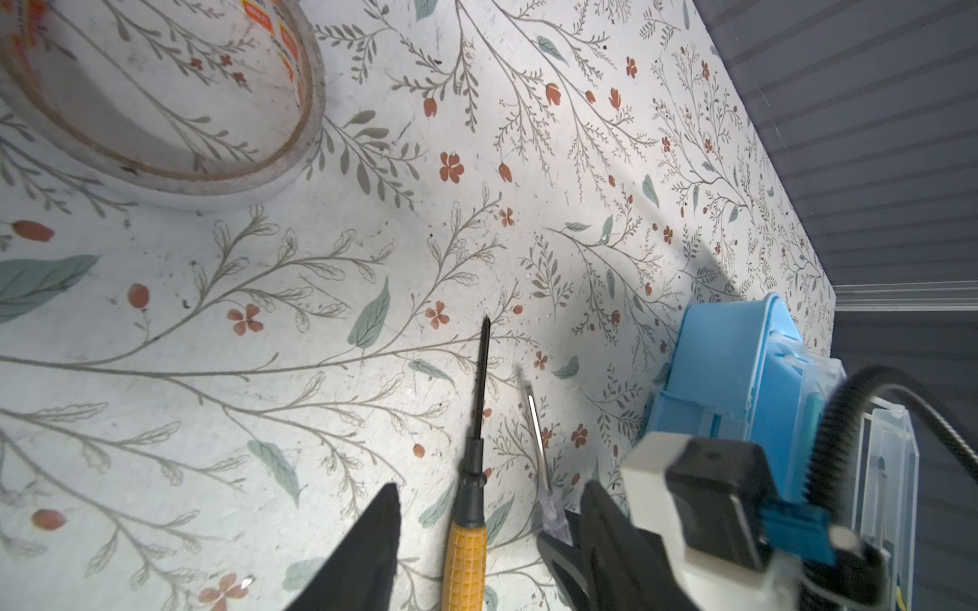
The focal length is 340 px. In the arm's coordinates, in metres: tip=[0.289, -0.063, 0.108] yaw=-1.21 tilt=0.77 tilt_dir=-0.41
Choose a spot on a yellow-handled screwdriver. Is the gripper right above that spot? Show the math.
Yellow-handled screwdriver: at (463, 582)
Where the gripper would land: (378, 424)
Offset right in the image ≈ 0.040 m
Offset up in the image ≈ -0.078 m
Image right, in the arm's axes = (cos(yaw), sin(yaw)) = (cos(-1.21), sin(-1.21)) = (0.353, -0.936)
Image up, in the arm's axes = (-sin(yaw), cos(yaw)) = (0.936, 0.353)
Move = offset right × image right + offset up × image up = 0.040 × (0.353, -0.936) + (-0.078) × (0.936, 0.353) = (-0.059, -0.065) m
Target = tip + move = (0.289, -0.063) + (-0.059, -0.065) = (0.230, -0.128) m
Distance to move = √((-0.059)² + (-0.065)²) = 0.088 m
Lined up (within 0.02 m)? 0.088 ≥ 0.02, so no
